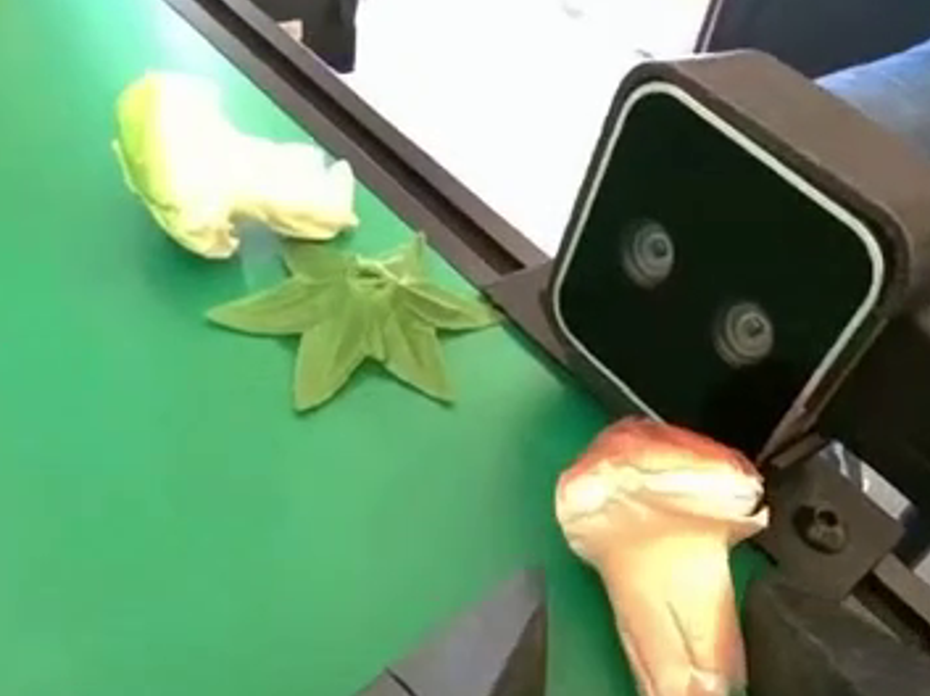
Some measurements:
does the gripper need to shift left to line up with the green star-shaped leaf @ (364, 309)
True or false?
True
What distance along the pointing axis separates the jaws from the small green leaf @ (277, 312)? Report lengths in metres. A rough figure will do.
0.04 metres
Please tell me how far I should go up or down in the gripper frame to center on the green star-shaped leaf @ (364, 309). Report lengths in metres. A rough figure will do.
0.03 metres up
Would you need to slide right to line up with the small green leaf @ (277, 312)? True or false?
False
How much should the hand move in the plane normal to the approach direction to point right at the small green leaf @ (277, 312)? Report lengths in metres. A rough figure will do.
0.06 metres left, 0.03 metres up
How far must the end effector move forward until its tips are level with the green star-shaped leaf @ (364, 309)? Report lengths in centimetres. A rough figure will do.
4 centimetres
